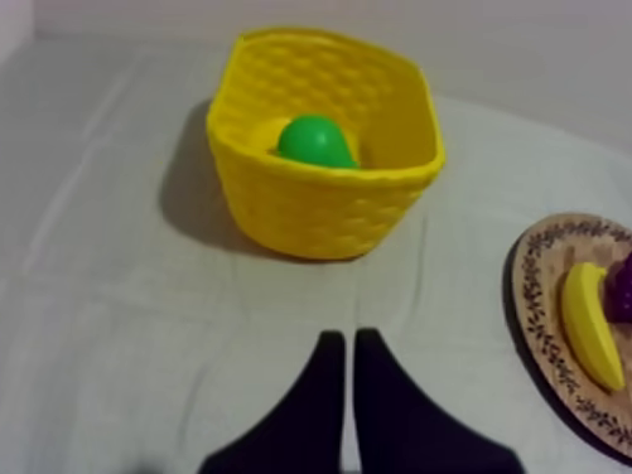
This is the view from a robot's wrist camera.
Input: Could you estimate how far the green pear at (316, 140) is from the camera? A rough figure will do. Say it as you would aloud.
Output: Four hundred forty-five millimetres
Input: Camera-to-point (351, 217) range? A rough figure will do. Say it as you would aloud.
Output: Three hundred seventy-one millimetres
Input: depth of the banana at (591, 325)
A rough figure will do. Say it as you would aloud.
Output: Three hundred eighty-eight millimetres
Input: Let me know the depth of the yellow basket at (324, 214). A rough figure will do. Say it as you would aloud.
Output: Three hundred sixty-six millimetres
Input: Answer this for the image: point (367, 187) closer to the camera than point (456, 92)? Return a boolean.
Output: True
